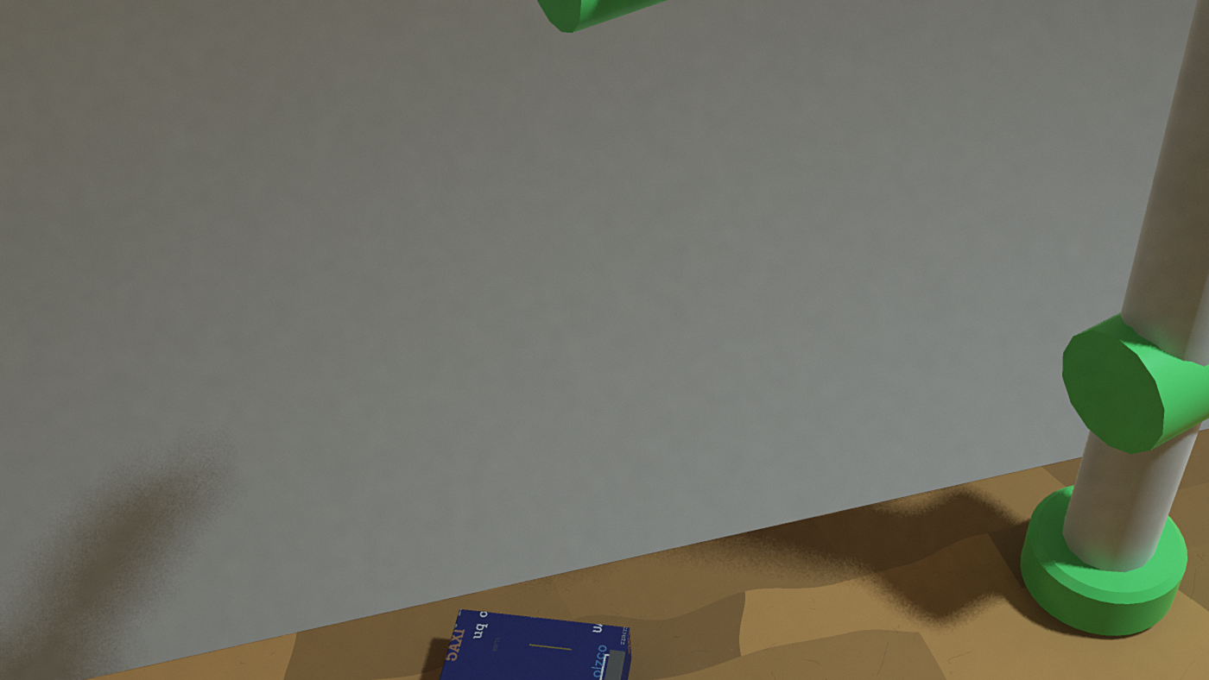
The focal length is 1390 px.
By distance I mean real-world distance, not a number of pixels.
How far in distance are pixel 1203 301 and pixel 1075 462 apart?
239 mm

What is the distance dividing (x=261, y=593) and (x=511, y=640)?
117.1 centimetres

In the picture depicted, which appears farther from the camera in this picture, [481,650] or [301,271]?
[301,271]

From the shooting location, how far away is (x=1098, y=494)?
0.668m

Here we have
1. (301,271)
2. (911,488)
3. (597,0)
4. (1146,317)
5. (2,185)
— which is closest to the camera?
(1146,317)

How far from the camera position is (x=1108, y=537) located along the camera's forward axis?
0.680m

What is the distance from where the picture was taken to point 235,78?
2681 mm

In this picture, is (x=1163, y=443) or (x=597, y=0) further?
(x=597, y=0)

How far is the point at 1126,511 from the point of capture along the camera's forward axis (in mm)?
664

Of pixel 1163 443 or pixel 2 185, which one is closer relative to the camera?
pixel 1163 443

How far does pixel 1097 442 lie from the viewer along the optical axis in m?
0.656

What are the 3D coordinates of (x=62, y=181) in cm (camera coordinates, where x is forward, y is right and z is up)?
(245.8, -96.1, 28.1)

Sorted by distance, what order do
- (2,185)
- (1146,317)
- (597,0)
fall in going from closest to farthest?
(1146,317)
(597,0)
(2,185)

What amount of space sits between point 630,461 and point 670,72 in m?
0.988

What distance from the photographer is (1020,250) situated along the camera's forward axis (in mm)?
2202

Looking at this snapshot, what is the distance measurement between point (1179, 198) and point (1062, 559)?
226mm

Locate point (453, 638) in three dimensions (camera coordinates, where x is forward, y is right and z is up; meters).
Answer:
(0.692, -0.075, -0.149)

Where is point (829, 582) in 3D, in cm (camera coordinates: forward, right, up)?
(74.2, 12.0, -13.0)

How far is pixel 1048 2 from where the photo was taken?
108.29 inches

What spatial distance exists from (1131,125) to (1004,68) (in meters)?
0.267

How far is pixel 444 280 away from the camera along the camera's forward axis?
7.258 ft

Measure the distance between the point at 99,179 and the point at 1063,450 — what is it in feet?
5.518

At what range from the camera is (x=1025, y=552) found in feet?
2.384
